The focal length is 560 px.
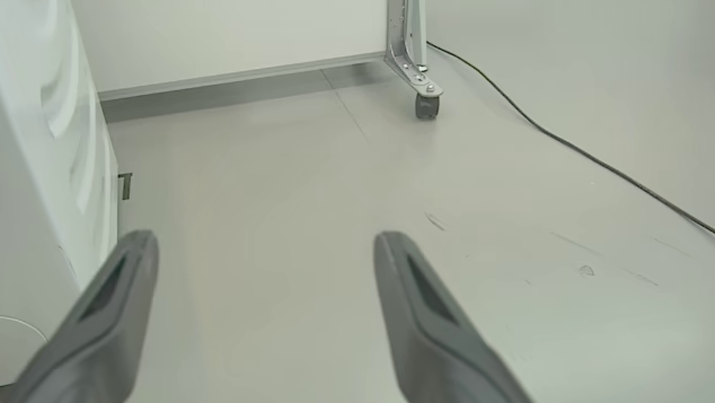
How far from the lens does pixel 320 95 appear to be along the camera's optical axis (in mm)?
1128

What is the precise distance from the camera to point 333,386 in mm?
578

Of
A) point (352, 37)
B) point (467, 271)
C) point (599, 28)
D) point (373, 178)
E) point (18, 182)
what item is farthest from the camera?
point (599, 28)

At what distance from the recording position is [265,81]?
117.3 cm

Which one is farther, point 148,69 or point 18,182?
point 148,69

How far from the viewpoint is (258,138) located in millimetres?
984

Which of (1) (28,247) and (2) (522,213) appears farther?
(2) (522,213)

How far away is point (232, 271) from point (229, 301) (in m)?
0.06

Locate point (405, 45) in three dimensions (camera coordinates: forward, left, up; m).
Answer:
(1.128, -0.090, 0.305)

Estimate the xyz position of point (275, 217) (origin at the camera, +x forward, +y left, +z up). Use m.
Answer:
(0.806, 0.120, -0.024)

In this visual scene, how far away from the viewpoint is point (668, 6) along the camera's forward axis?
1.52 m

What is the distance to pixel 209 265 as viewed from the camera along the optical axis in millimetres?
715

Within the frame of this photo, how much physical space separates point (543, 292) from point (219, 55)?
26.76 inches

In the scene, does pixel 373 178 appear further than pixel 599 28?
No

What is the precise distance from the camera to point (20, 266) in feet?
1.45

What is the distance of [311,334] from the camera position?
63.3 centimetres

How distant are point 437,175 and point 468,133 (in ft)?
0.47

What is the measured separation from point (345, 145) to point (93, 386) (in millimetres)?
915

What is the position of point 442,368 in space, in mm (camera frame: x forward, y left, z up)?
(80, -11, -23)

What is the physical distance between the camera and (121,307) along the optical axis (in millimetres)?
80

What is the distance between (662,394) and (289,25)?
2.591ft

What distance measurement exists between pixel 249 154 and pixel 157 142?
181 mm

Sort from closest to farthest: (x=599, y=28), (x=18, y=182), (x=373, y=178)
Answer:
(x=18, y=182), (x=373, y=178), (x=599, y=28)
